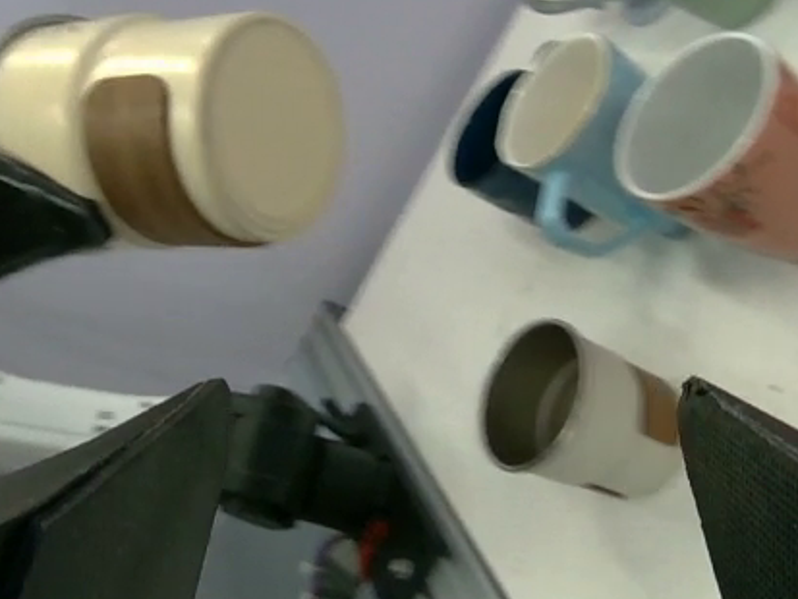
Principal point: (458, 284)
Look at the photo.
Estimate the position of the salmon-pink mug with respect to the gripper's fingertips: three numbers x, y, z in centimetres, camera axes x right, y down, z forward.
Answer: (11.4, -6.1, 15.1)
